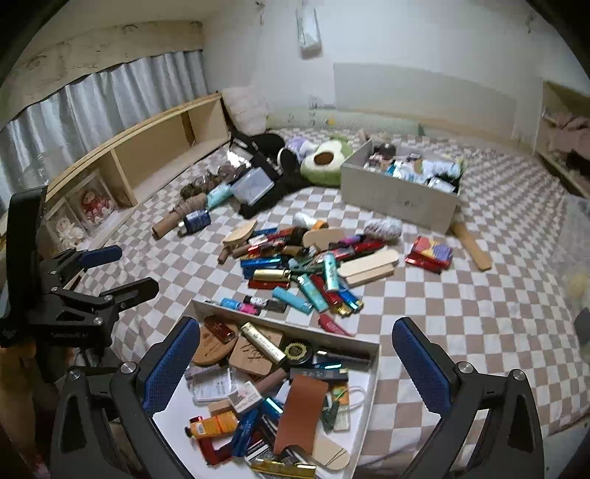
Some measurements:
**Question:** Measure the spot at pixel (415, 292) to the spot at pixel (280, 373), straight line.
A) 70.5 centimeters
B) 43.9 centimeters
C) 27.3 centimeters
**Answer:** C)

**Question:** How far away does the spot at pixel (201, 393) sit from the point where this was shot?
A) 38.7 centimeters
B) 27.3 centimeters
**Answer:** B)

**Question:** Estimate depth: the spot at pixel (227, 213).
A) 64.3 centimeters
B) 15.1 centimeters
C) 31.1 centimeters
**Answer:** A)

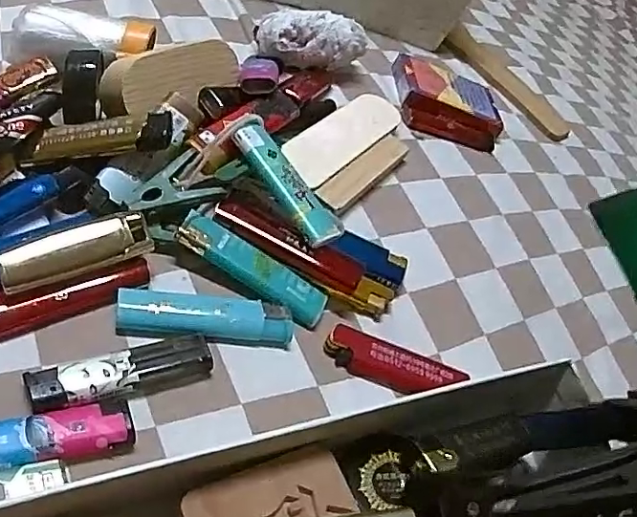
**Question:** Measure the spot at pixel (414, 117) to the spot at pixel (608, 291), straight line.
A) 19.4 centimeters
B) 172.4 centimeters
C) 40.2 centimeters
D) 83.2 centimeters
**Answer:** A)

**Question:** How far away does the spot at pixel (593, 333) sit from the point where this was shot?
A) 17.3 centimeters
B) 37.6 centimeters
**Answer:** B)

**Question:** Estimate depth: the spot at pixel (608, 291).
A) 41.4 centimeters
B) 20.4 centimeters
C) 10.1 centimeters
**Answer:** A)

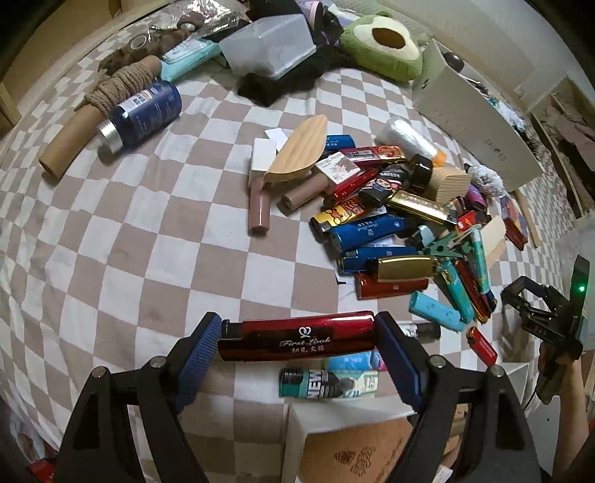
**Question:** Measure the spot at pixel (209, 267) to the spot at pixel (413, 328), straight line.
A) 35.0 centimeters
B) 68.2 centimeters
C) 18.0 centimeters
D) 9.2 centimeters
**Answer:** C)

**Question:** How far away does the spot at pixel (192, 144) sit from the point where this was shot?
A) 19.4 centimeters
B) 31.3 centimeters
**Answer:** A)

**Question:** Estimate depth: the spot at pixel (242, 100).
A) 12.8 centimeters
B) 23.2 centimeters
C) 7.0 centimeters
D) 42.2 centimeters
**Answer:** B)

